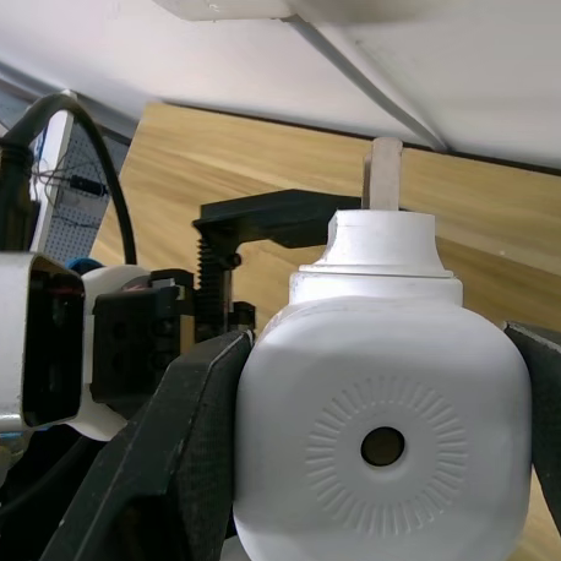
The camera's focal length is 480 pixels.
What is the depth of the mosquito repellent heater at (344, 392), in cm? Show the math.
True size ≈ 5.3 cm
Opposite edges: (239, 392), (529, 392)
Size in pixels = 529 - 239 = 290 px
Depth = focal length * true size / size in pixels = 480 * 5.3 / 290 = 8.8 cm
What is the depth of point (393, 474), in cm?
8.6
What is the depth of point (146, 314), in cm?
15.0
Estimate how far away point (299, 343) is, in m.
0.085
